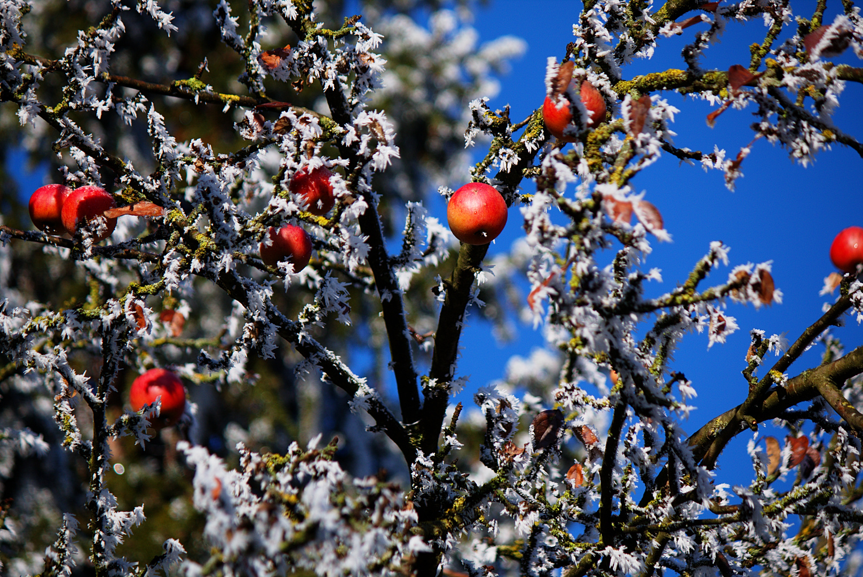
distance from camera to the withered leaf on twig at x=135, y=210: 63.2 cm
foreground pick, point x=307, y=54 vs point x=577, y=160: Point x=577, y=160
camera range to point x=773, y=390: 67.2 cm
measured depth of point x=704, y=84: 59.4 cm
point x=577, y=160 ↔ the withered leaf on twig at x=135, y=210 distance: 37.3 cm
point x=704, y=84 to point x=307, y=54 straight line: 34.3 cm
